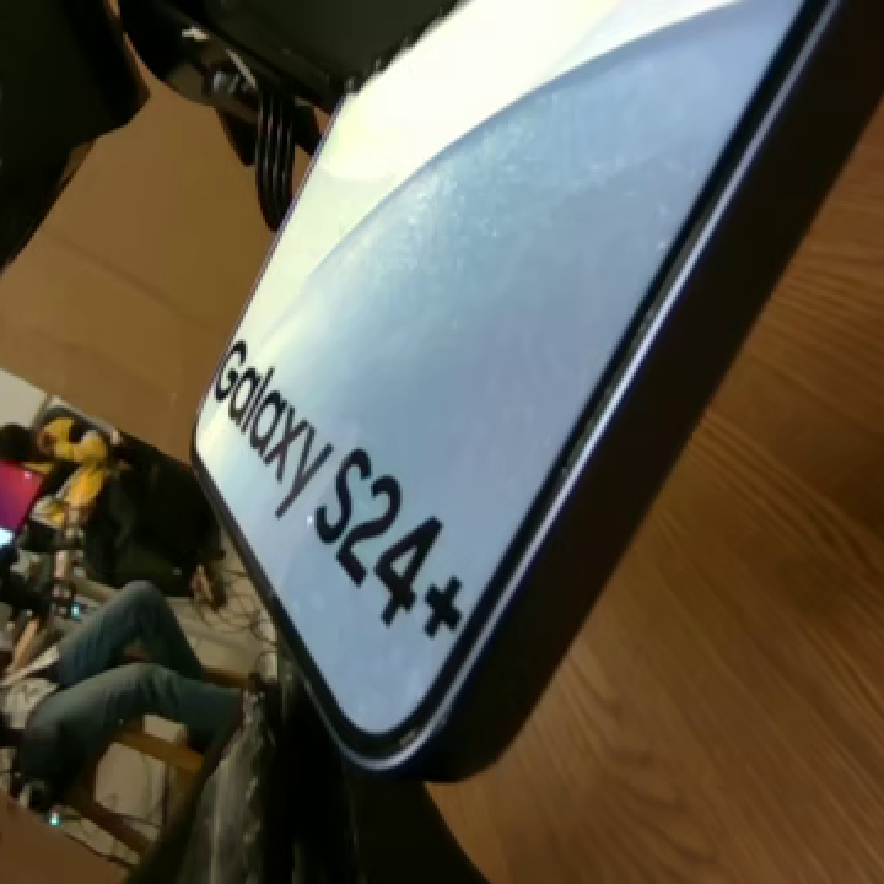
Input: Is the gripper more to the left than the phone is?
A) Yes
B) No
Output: A
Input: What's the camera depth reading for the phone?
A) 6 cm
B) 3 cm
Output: A
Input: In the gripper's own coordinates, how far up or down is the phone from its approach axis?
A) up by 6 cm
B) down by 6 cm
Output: A
